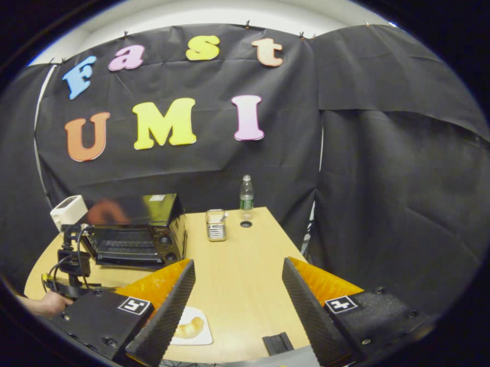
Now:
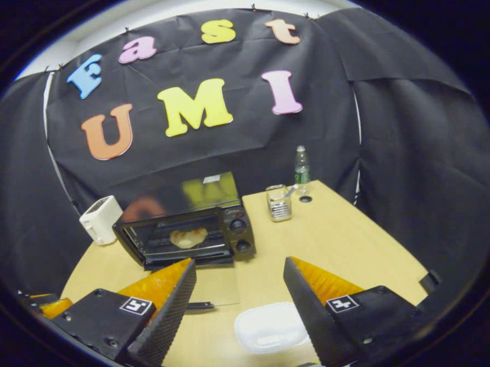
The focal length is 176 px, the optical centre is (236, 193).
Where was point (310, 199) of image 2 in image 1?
[250, 225]
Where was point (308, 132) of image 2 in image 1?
[266, 159]
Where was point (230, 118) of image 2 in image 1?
[193, 139]
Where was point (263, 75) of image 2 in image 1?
[233, 99]
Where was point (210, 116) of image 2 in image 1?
[176, 134]
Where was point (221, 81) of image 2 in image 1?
[193, 101]
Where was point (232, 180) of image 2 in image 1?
[172, 201]
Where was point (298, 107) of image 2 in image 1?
[260, 135]
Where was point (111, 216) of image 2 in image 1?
[76, 214]
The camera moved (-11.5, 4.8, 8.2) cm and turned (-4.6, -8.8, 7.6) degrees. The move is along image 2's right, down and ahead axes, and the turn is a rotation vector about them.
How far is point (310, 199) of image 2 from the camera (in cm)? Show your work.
In image 1: (250, 225)
Lens distortion: too large to triangulate
Depth ≈ 67.5 cm
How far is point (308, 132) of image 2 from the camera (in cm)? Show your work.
In image 1: (266, 159)
Lens distortion: too large to triangulate
Depth ≈ 87.5 cm
